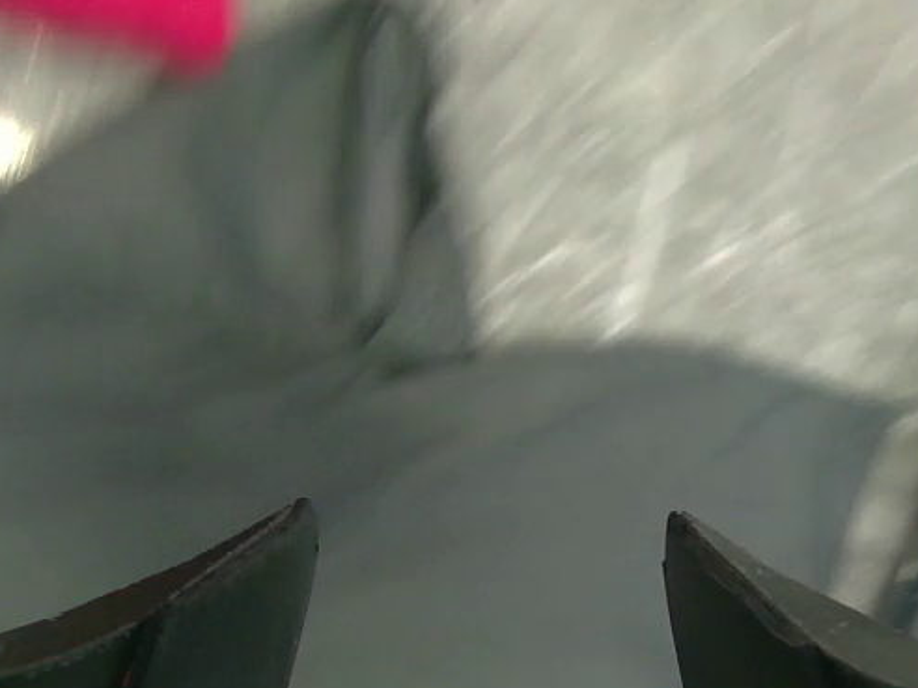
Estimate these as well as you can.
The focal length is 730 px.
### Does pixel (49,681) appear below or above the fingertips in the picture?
Below

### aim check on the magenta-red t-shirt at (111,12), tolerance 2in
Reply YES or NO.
NO

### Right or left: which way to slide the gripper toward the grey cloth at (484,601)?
Left

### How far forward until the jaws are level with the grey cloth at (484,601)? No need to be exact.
0.09m

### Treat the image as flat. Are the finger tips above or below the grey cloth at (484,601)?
Above

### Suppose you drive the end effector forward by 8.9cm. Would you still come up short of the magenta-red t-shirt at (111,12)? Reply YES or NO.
YES

